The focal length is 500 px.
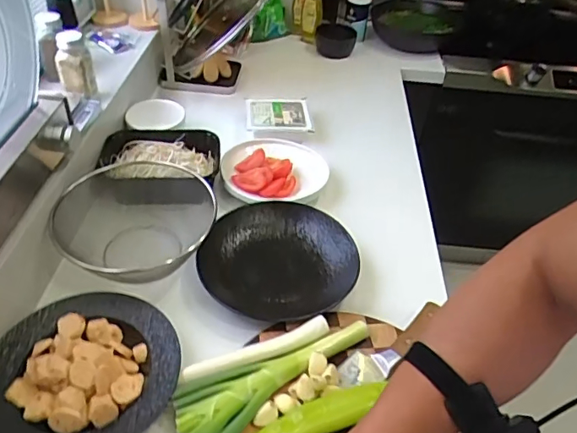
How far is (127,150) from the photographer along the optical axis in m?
0.887

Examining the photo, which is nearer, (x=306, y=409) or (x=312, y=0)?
(x=306, y=409)

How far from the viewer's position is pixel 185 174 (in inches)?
31.56

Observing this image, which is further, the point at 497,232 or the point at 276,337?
the point at 497,232

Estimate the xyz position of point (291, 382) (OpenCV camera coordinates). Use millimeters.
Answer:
(4, 199, 599)

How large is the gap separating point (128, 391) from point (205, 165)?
0.419 m

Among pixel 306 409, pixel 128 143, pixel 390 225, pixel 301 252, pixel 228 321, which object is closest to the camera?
pixel 306 409

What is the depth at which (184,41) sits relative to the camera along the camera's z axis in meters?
1.114

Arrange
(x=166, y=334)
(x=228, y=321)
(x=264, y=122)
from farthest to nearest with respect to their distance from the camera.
(x=264, y=122)
(x=228, y=321)
(x=166, y=334)

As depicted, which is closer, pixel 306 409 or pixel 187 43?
pixel 306 409

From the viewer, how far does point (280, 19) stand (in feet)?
4.317

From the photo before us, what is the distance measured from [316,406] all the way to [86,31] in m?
0.896

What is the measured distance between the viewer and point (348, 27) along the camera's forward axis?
136.8 centimetres

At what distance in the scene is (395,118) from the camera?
52.25 inches

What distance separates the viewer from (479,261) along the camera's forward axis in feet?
5.694

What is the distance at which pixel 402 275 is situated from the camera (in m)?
1.649

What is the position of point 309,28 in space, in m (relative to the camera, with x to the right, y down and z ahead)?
(0.058, -0.519, 1.380)

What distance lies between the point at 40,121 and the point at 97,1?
0.430 meters

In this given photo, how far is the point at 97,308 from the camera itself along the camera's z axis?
0.649 metres

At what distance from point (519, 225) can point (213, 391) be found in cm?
139.1

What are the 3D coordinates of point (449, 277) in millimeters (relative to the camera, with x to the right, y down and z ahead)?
(566, 216, 1767)

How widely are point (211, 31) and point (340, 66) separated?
1.165 feet

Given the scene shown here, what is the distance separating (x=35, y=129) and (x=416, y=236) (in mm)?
1208
